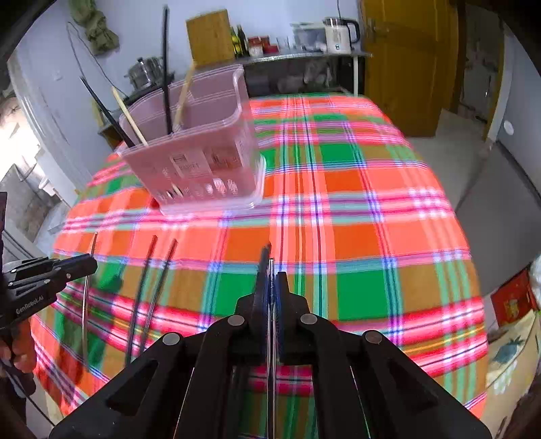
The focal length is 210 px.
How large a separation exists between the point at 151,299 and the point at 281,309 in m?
0.176

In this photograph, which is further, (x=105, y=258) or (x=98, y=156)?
(x=98, y=156)

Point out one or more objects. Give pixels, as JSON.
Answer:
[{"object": "silver chopstick", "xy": [271, 270]}]

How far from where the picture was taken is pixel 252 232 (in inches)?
8.61

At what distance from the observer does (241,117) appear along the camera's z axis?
17.3cm

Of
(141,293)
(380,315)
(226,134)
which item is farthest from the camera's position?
(141,293)

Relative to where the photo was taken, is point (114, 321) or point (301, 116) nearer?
point (114, 321)

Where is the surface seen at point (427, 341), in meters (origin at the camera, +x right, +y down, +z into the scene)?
(0.135, 0.098, 0.117)

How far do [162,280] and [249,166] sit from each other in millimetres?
157

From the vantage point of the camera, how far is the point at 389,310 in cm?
14.3

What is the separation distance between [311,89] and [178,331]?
5.192 ft

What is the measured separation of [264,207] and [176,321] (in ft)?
0.509

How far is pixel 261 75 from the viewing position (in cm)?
120.3

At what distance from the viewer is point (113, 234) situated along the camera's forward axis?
259mm

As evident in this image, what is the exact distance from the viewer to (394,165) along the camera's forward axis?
0.756 feet

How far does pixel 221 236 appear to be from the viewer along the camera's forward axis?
222 millimetres

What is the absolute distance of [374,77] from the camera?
1006 mm

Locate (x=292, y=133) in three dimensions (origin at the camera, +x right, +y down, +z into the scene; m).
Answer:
(0.036, -0.147, 0.302)
